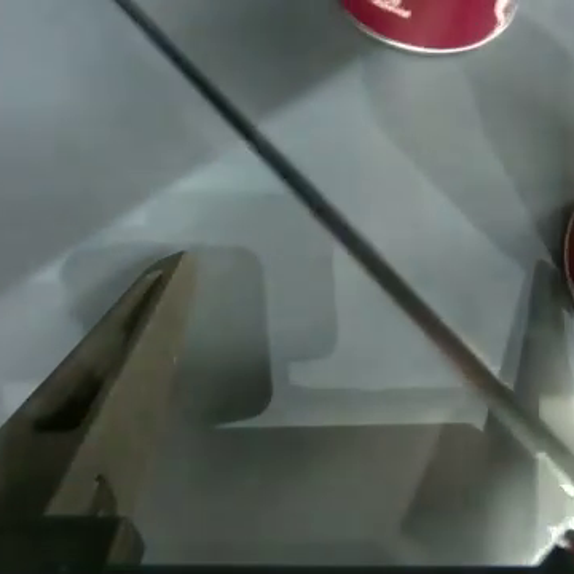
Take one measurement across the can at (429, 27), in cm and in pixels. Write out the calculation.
Real span ≈ 5.2 cm
Edge pixels: (357, 27), (506, 27)
Span in the image = 506 − 357 = 149 px
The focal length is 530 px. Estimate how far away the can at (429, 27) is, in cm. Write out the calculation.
Depth = focal length × real span ÷ span in the image = 530 × 5.2 ÷ 149 = 18.5 cm
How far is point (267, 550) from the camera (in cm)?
12.0
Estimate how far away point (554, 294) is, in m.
0.152
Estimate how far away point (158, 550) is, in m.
0.118
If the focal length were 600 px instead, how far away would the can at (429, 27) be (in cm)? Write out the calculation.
Depth = focal length × real span ÷ span in the image = 600 × 5.2 ÷ 149 = 20.9 cm
